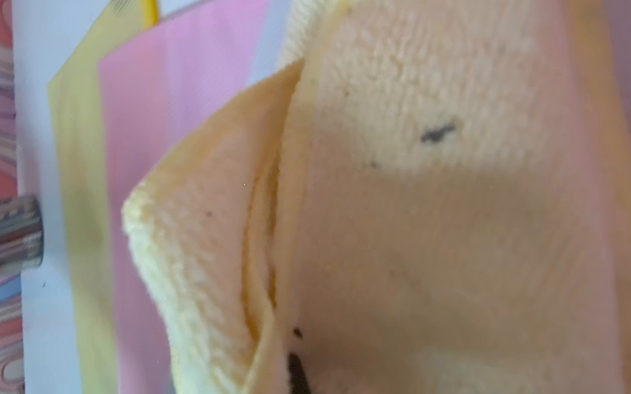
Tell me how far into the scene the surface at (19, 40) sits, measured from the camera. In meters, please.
0.453 meters
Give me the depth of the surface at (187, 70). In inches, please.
8.0 inches
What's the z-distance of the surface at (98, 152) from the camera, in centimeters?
30.7 centimeters
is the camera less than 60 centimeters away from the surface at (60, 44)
yes
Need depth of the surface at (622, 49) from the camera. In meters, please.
0.082 meters
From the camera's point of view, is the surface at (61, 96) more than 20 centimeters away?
yes
